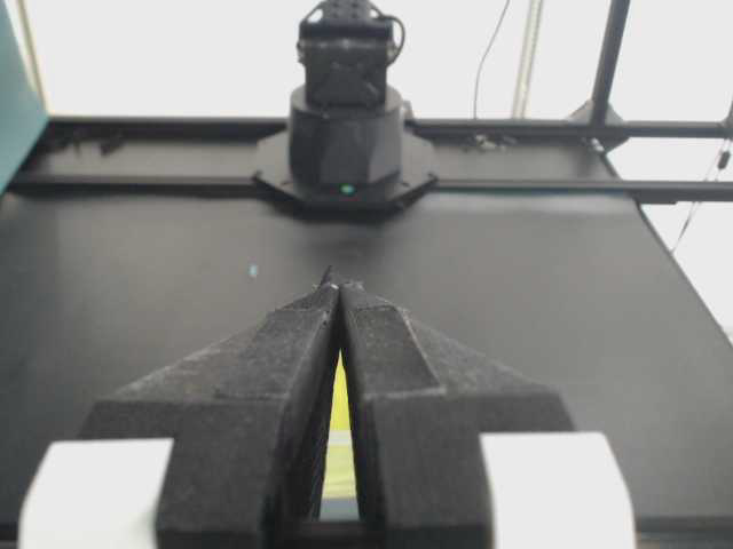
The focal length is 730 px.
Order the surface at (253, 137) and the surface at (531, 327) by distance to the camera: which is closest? the surface at (531, 327)
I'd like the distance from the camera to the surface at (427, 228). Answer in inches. 31.2 inches
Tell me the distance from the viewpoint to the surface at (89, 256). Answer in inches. 28.9 inches
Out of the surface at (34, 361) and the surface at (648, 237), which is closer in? the surface at (34, 361)
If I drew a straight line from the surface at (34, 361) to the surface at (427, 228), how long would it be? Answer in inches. 16.3 inches
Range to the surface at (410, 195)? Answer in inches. 32.8 inches
